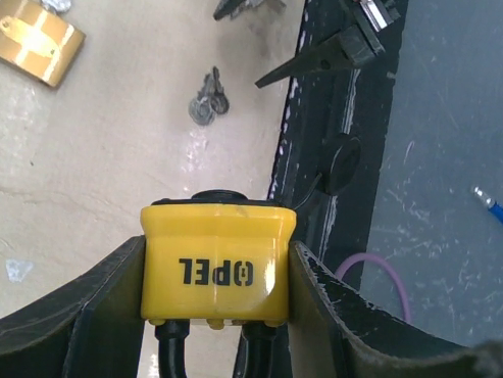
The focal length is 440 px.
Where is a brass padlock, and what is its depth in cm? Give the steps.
Pixel: (22, 35)
Edge pixels: (15, 65), (45, 9)
Size in pixels = sqrt((45 - 15)^2 + (65 - 9)^2) = 64 px
Physical size: about 4.4 cm
Depth = focal length * physical size / size in pixels = 440 * 4.4 / 64 = 30.3 cm
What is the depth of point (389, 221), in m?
0.428
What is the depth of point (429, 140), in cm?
45.3
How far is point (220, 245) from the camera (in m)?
0.126
